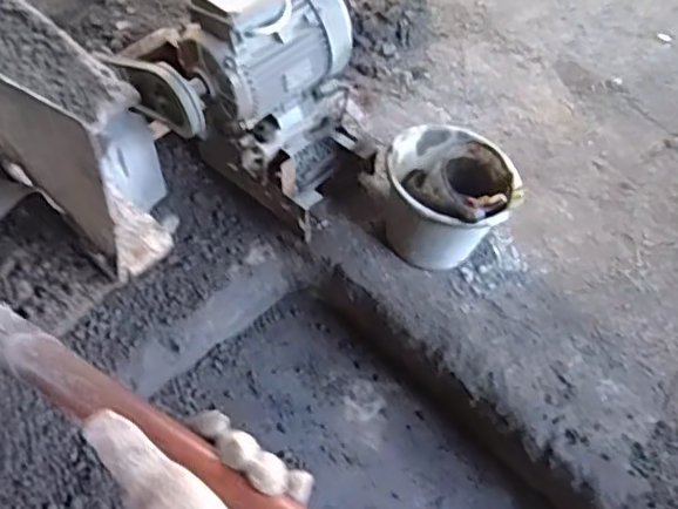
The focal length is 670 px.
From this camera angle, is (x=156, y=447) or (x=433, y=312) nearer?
(x=156, y=447)

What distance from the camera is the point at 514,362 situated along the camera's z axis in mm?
1226

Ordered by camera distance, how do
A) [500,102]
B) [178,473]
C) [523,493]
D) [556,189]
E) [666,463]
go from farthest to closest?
[500,102]
[556,189]
[523,493]
[666,463]
[178,473]

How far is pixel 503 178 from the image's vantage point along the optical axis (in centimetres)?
128.7

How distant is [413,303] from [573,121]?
65.4 cm

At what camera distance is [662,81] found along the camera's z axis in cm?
163.3

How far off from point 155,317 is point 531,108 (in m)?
1.005

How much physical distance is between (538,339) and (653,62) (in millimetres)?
846

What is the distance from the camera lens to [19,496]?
119.8 cm

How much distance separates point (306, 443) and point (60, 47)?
872 mm

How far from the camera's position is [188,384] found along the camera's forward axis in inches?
53.62

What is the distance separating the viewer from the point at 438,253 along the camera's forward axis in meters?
1.345

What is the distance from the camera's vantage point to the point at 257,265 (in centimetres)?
138.5

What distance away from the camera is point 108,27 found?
64.66 inches

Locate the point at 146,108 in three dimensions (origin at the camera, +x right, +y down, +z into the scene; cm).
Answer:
(-36.2, -27.4, 126.0)

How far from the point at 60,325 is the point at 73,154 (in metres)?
0.170

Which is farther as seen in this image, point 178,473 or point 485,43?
point 485,43

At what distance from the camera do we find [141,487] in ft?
1.380

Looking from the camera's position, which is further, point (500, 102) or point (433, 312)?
point (500, 102)

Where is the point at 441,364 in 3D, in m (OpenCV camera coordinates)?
(0.192, 0.205, 1.256)

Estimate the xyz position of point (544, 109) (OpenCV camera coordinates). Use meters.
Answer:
(0.497, -0.350, 1.619)

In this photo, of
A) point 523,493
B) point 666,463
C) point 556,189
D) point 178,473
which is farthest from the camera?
point 556,189

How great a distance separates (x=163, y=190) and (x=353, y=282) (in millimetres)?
434
